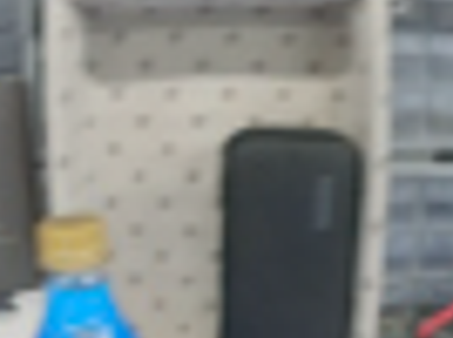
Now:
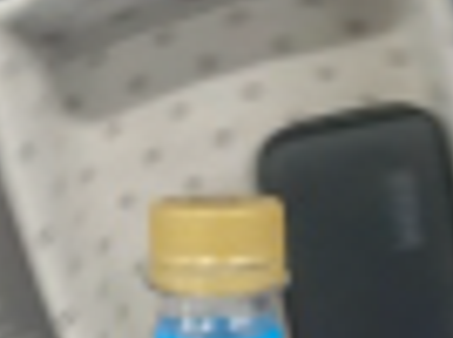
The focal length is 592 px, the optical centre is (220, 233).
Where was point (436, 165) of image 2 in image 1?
[349, 178]
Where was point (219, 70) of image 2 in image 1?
[209, 72]
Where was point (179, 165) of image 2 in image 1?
[161, 133]
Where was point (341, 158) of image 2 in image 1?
[288, 158]
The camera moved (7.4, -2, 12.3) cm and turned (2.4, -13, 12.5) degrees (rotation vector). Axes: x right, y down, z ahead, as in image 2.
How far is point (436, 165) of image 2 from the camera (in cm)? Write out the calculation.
Same point in image 1: (349, 178)
Lens distortion: too large to triangulate
Depth by eye ~ 28.7 cm
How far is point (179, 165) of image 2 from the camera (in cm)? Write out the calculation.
Same point in image 1: (161, 133)
Lens distortion: small
With the camera's turn undone = (161, 133) rotated by (-2.4, 13, -12.5) degrees = (277, 159)
Disparity in x = 277 - 179 = 98 px
Pixels from centre = 277 - 220 = 57 px
Depth = (focal length * move right - pixels from centre * move ahead) / disparity = (592 * 7.4 - 57 * 12.3) / 98 = (4380.8 - 701.1) / 98 = 3679.7 / 98 = 37.5 cm
